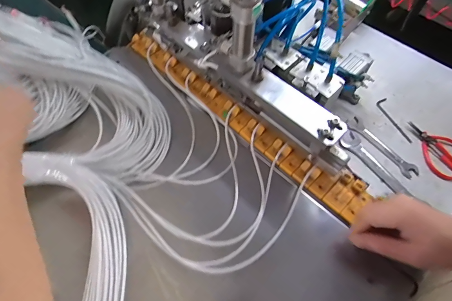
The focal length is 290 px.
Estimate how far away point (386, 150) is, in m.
0.56
